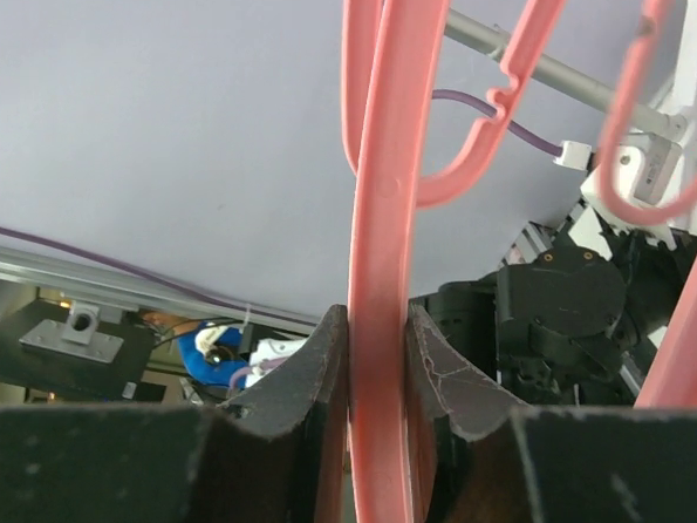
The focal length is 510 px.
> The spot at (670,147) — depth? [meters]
Roughly 0.503 m.
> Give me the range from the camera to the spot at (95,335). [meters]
Roughly 0.789 m.
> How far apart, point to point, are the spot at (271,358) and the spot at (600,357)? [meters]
Roughly 0.296 m.
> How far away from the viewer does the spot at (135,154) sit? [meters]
Roughly 0.652 m.
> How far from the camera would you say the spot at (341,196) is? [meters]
Roughly 0.707 m.
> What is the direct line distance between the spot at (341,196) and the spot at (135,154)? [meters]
Roughly 0.267 m.
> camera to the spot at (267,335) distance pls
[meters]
Roughly 0.807 m.
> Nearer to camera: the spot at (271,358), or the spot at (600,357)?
The spot at (600,357).
